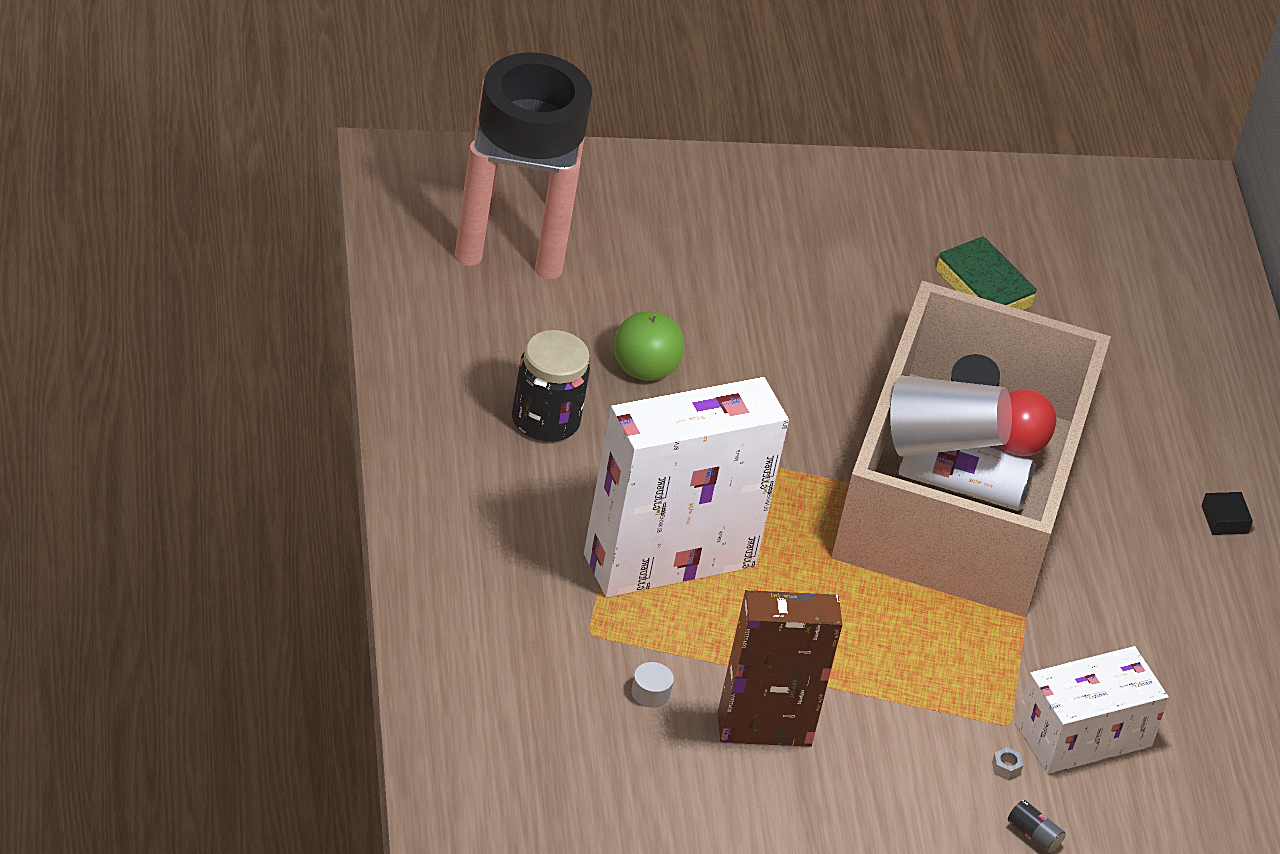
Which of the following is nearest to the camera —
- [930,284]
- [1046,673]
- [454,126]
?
[1046,673]

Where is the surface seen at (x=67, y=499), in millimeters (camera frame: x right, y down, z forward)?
(-679, 86, 4882)

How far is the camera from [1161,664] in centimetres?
403.1

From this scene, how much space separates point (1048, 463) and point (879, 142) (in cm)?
141.3

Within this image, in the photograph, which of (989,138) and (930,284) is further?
(989,138)

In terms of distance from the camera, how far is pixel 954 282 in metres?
4.373

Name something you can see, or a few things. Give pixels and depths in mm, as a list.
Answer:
- box [779, 668]: 3810 mm
- block [1227, 513]: 4163 mm

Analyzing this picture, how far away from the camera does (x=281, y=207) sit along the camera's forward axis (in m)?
5.296

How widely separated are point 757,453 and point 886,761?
0.317m

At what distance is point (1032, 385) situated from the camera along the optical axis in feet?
13.897

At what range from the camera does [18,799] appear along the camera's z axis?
4552mm

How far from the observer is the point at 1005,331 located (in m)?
4.198

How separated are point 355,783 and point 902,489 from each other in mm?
932

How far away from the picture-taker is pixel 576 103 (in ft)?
13.777

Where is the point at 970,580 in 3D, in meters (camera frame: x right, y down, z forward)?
(0.324, 0.151, 4.038)

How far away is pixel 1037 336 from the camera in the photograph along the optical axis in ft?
13.747

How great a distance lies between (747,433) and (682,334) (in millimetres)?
327

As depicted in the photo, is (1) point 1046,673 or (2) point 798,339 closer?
(1) point 1046,673
